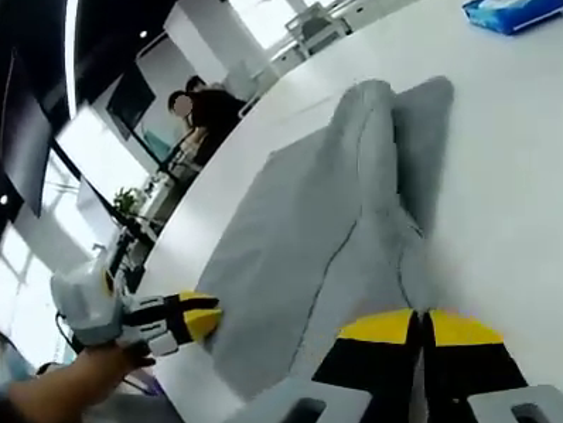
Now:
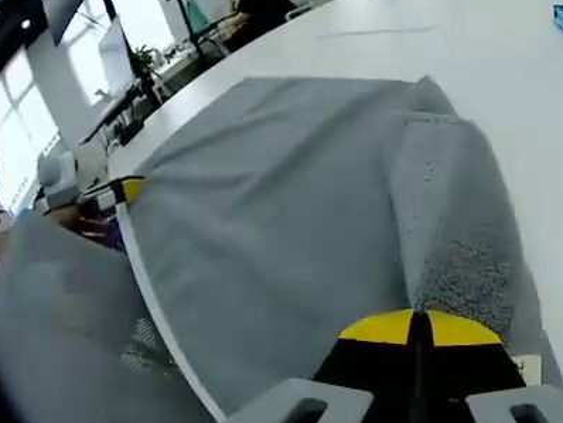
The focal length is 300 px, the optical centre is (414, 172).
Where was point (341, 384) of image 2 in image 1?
on the gripper
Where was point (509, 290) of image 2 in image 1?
hidden
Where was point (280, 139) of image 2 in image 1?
[256, 251]
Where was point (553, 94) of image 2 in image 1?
[486, 99]
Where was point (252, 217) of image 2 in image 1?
[253, 335]
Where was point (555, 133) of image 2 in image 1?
[498, 143]
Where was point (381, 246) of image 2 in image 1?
hidden
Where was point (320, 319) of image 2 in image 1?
hidden
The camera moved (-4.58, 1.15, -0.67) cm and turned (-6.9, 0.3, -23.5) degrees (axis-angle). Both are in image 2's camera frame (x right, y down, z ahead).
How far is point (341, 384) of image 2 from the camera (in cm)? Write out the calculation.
Same point in image 1: it moves with the camera, so can't triangulate
Estimated depth ≈ 6.2 cm
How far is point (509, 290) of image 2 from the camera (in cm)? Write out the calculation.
Same point in image 1: hidden, so can't triangulate
Estimated depth ≈ 13.2 cm
